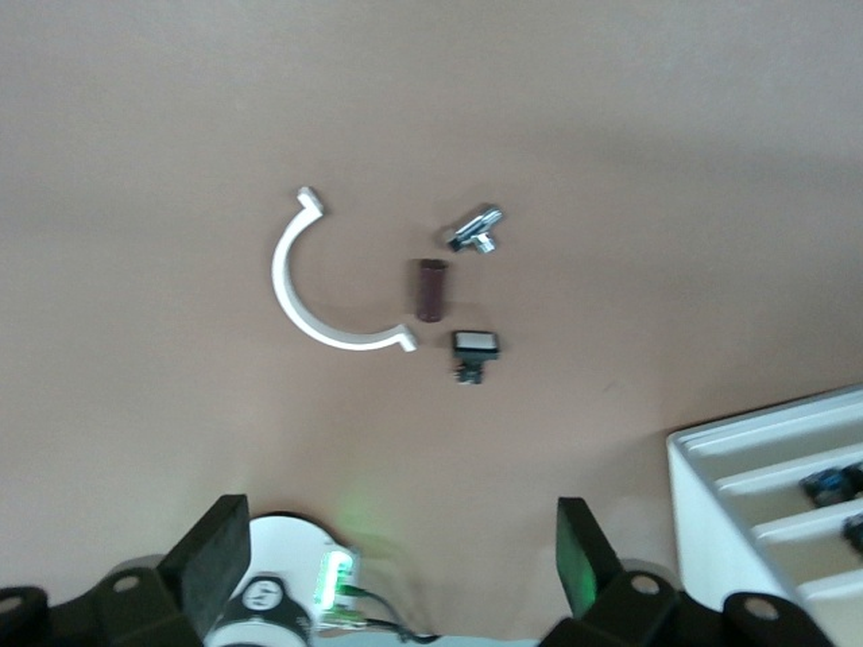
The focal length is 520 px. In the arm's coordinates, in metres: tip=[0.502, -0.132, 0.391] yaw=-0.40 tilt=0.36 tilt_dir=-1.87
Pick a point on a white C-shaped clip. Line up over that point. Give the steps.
White C-shaped clip: pixel (306, 322)
Spot straight below the gripper: (409, 219)
Gap right in the picture: about -0.112 m
Gap up in the picture: about -0.105 m
Picture right, in the arm's axes = (cos(yaw), sin(yaw)) = (cos(-0.40), sin(-0.40)) = (0.921, -0.389)
Picture up, in the arm's axes = (-sin(yaw), cos(yaw)) = (0.389, 0.921)
Move = gap right * picture right + gap up * picture up = -0.112 * (0.921, -0.389) + (-0.105) * (0.389, 0.921) = (-0.144, -0.053) m
Target = tip + move = (0.502, -0.132) + (-0.144, -0.053) = (0.358, -0.185) m
Distance to move = sqrt((-0.144)^2 + (-0.053)^2) = 0.153 m
Lined up before moving (within 0.02 m)? 0.153 >= 0.02, so no
